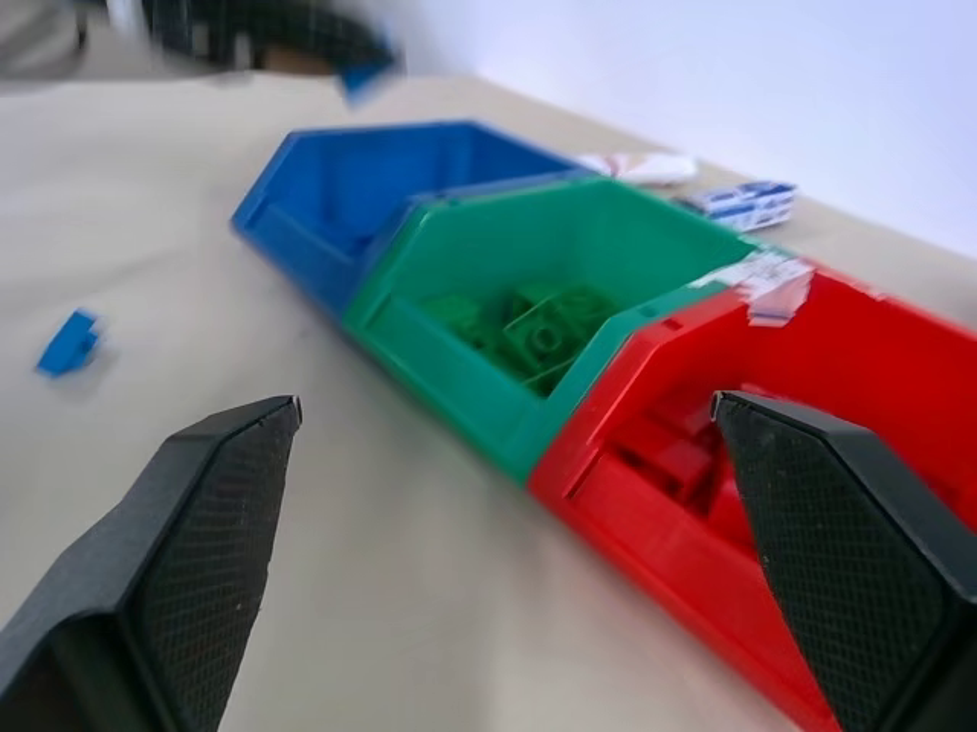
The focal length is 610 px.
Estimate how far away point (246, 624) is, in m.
0.08
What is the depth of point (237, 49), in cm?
24.3
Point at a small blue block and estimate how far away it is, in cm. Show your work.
Location: (77, 339)
Endpoints: (52, 377), (92, 316)
Size in pixels = sqrt((92 - 52)**2 + (377 - 316)**2) = 73 px
Real size ~ 3.0 cm
Depth = focal length * real size / size in pixels = 610 * 3.0 / 73 = 25.1 cm
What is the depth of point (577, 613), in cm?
19.4
